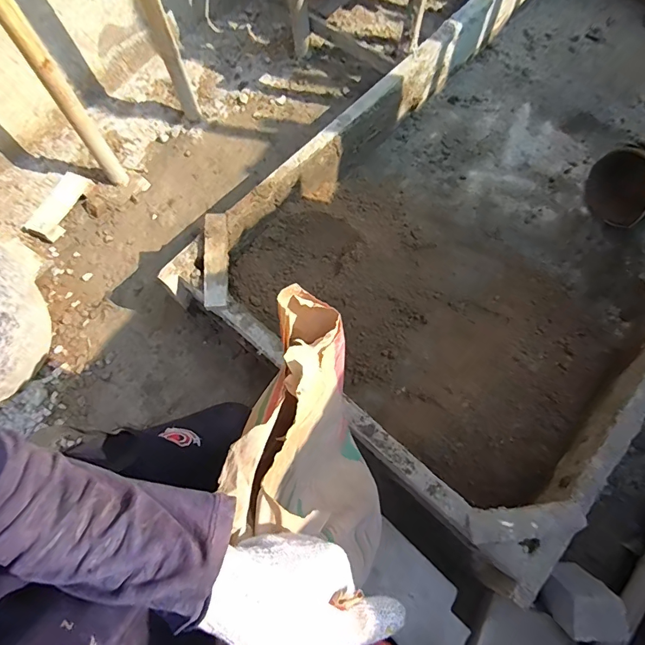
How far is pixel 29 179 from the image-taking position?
1549mm

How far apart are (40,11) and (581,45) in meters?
2.060

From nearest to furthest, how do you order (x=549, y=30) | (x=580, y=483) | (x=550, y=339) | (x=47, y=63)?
1. (x=580, y=483)
2. (x=47, y=63)
3. (x=550, y=339)
4. (x=549, y=30)

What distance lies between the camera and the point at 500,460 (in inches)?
45.39

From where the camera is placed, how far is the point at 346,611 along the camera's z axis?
279 mm

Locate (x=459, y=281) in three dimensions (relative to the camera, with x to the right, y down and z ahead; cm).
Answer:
(47.4, -14.2, 145.6)

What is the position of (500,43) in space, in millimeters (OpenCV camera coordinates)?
(759, -1195, 1799)

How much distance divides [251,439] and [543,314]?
1.268 m

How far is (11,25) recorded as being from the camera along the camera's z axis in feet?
3.207

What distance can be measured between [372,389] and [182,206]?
0.929 meters

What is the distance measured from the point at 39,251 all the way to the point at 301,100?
1.121 meters

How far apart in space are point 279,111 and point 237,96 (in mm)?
182

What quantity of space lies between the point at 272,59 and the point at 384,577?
1892 mm

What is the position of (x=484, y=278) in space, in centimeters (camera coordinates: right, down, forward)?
(56.2, -15.3, 145.6)

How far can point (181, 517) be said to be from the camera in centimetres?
28.7

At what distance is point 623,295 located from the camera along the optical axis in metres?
1.476

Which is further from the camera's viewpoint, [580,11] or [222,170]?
[580,11]

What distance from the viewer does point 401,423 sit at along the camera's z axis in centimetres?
121.4

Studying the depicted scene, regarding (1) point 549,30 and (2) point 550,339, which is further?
(1) point 549,30

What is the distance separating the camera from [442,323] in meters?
1.378

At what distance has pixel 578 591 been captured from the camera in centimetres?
103.6

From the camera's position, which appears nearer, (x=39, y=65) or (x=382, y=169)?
(x=39, y=65)

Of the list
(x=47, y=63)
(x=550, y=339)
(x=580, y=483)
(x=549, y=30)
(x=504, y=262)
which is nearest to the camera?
(x=580, y=483)
